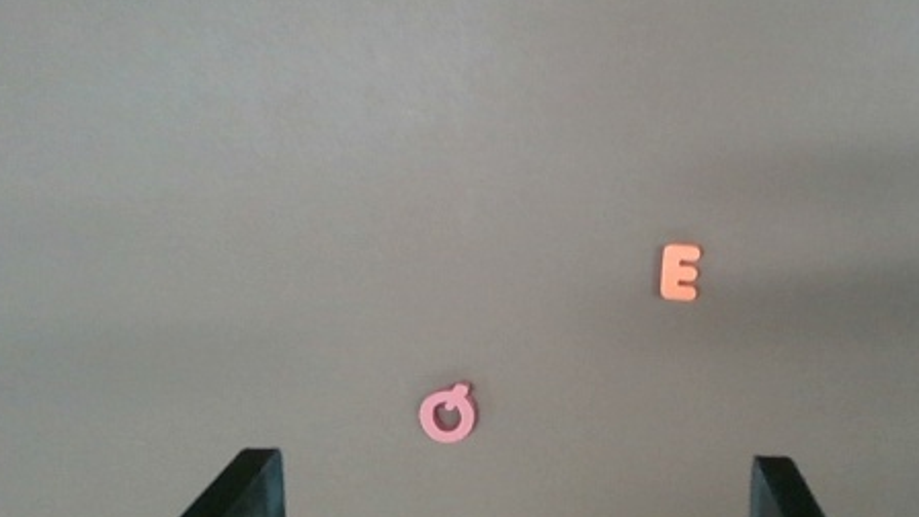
Input: Teleop check — nudging the hand 13 centimetres forward, would it still be short of the orange letter? Answer yes or no.
Output: Yes
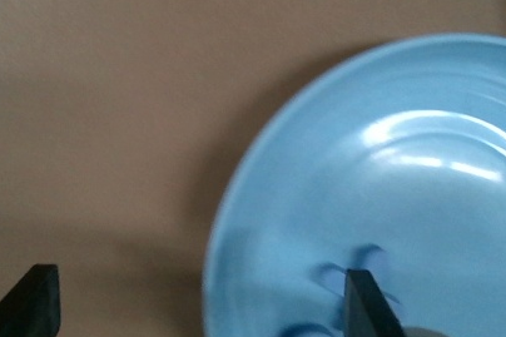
Input: Teleop check — nudging the hand 10 centimetres forward, would it still be short of the round matte blue plate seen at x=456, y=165? Answer yes or no.
Output: No
